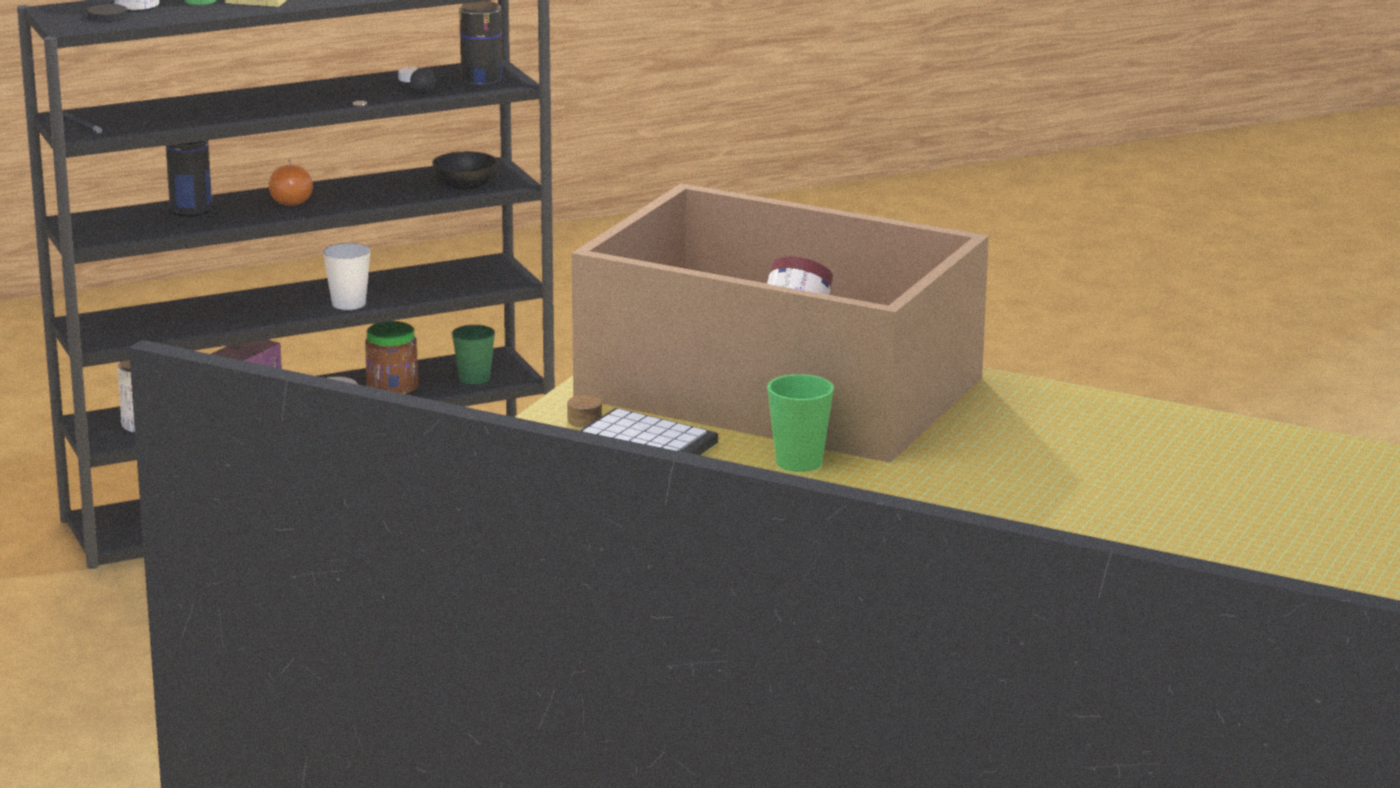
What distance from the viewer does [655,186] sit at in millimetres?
6293

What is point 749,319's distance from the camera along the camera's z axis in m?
3.20

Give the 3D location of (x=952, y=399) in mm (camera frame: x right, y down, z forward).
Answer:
(277, 6, 3323)

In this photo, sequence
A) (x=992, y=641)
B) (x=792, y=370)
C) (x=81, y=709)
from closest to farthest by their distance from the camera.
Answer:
(x=992, y=641)
(x=792, y=370)
(x=81, y=709)

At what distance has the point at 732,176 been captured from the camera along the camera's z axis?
6360mm

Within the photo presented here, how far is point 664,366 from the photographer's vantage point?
3.27 m

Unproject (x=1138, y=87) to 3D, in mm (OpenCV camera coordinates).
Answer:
(969, -677, 6698)

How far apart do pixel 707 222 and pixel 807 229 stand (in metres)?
0.13

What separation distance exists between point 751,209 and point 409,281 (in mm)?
1573

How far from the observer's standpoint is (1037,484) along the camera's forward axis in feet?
10.29

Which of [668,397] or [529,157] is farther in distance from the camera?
[529,157]

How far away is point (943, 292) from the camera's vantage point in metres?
3.24

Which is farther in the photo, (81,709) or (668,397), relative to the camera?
(81,709)

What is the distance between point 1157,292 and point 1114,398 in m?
2.58

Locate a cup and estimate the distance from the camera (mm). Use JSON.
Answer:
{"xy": [799, 420], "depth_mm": 3131}

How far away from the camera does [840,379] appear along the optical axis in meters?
3.18

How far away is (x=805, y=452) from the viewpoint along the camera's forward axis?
3.15m

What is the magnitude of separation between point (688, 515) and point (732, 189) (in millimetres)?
3973
